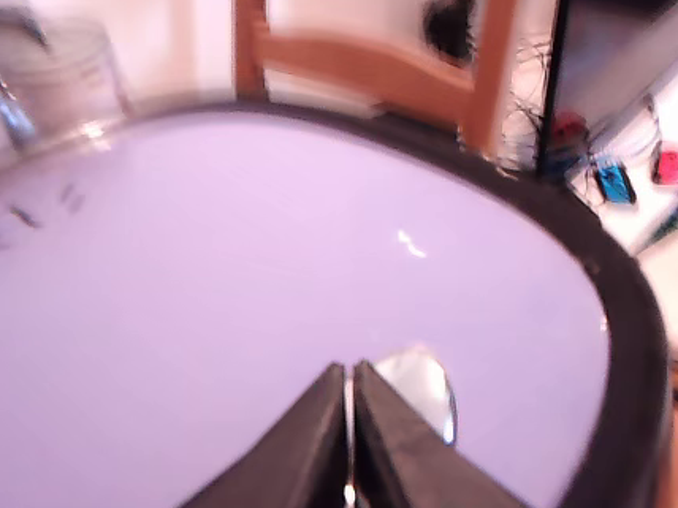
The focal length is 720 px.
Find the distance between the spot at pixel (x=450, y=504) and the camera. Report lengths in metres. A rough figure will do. Around 0.08 metres
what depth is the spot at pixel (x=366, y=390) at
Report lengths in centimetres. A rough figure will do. Around 12 centimetres
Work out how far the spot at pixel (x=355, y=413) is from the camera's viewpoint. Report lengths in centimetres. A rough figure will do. Around 11 centimetres
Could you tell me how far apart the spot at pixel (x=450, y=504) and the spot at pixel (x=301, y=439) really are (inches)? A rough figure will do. Around 1 inch
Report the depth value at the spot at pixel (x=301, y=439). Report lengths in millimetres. Around 101 millimetres
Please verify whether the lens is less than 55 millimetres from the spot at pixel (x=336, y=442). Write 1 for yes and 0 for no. 0
